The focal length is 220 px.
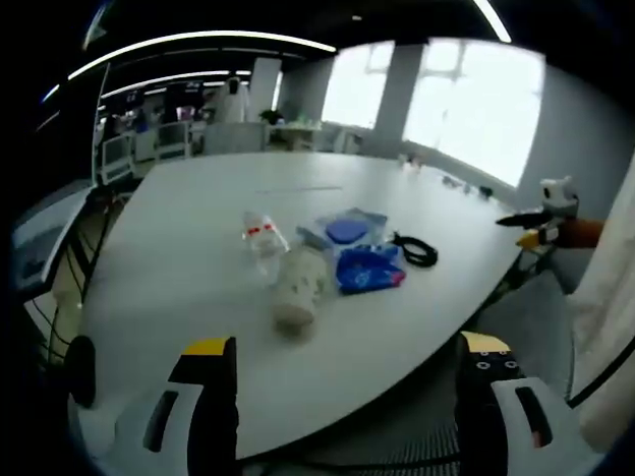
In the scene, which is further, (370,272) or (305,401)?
(370,272)

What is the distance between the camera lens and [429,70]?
6.497 ft

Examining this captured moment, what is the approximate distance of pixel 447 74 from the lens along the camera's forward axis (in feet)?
5.902

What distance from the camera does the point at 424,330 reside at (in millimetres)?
269

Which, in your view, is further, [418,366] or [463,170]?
[463,170]

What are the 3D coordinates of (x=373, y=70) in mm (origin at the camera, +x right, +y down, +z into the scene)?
(862, -2875, 2784)

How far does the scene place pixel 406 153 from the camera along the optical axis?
268.4cm

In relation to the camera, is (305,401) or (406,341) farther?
(406,341)

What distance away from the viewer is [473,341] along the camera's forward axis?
0.080 metres

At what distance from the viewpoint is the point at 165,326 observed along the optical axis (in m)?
0.216

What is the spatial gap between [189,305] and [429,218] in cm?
69.5

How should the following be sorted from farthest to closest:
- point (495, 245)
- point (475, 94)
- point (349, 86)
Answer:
point (349, 86)
point (475, 94)
point (495, 245)

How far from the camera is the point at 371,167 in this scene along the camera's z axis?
45.46 inches

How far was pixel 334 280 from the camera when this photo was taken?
1.124ft

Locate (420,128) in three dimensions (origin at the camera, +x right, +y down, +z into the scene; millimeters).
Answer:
(1340, -1493, 2398)

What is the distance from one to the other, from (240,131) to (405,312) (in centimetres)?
143.8

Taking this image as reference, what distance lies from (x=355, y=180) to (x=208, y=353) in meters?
0.849

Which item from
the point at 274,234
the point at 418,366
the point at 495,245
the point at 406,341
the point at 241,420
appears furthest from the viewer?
the point at 495,245

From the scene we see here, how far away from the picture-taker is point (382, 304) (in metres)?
0.309

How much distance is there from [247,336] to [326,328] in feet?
0.332

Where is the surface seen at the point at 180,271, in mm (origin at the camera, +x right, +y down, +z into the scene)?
(-231, 52, 307)

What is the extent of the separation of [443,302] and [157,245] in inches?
21.76

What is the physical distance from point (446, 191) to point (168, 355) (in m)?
1.318
